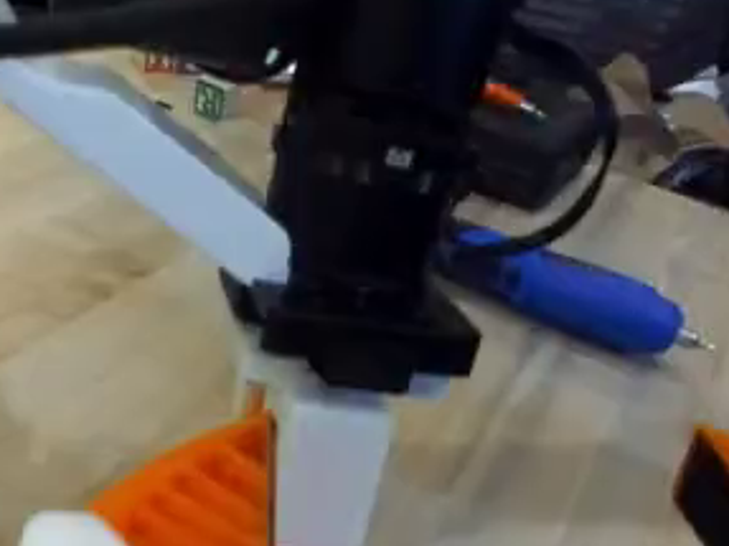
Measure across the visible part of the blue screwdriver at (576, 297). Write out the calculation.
Real size ≈ 4.5 cm
Edge pixels: (563, 332), (588, 266)
Size in pixels = √((588 - 563)² + (332 - 266)²) = 71 px
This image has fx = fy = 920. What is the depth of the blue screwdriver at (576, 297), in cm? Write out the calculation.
Depth = focal length × real size / size in pixels = 920 × 4.5 / 71 = 58.3 cm
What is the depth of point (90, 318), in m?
0.523
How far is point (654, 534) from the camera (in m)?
0.457
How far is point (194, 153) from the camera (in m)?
0.255
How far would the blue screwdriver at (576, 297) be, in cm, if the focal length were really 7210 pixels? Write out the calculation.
Depth = focal length × real size / size in pixels = 7210 × 4.5 / 71 = 457.0 cm
